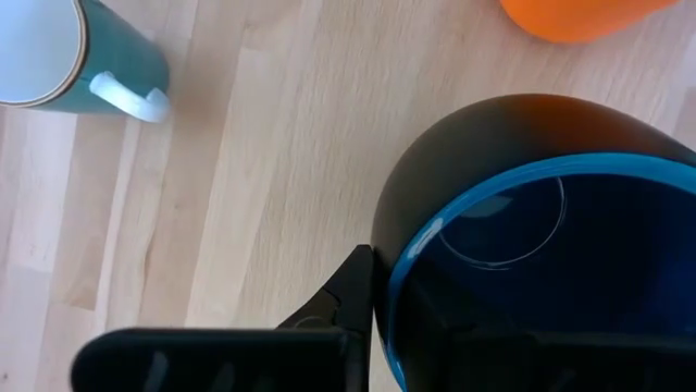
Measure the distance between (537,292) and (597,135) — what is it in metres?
0.091

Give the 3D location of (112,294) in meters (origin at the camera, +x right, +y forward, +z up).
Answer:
(-0.244, 0.356, -0.097)

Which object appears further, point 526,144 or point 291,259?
point 291,259

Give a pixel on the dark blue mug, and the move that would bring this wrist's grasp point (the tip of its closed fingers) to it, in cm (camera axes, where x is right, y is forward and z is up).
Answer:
(522,271), offset (6.6, 4.7, -1.3)

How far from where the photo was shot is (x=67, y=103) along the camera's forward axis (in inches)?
9.57

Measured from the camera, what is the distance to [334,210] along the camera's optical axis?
1.142 ft

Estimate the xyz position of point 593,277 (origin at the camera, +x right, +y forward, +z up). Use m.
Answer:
(0.094, 0.136, -0.030)

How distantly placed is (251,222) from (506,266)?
0.254 metres

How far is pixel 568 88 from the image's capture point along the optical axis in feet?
1.109

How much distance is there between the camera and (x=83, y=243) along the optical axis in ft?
1.152

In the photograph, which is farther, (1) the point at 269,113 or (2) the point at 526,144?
(1) the point at 269,113

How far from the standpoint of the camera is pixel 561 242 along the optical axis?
0.150 metres

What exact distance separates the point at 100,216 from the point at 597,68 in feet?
1.672

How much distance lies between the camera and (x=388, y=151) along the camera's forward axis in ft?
1.125

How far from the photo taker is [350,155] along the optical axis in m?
0.343

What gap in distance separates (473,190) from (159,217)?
0.349 m

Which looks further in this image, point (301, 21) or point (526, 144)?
point (301, 21)

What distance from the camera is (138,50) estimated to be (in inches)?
11.09
